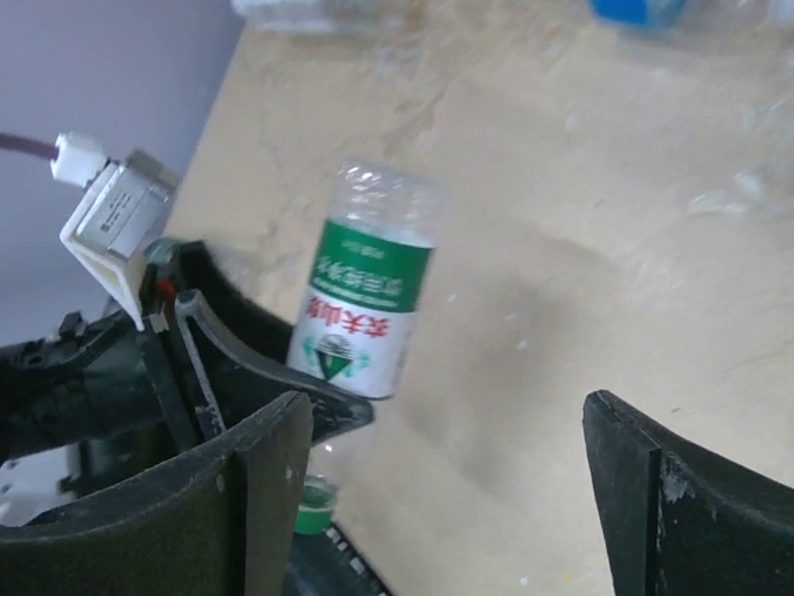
the bottle at 387,207 forward separation from the gripper tips along the gripper's pointing direction: 6.5 inches
lateral move to align with the bottle at 387,207: Left 1.3 inches
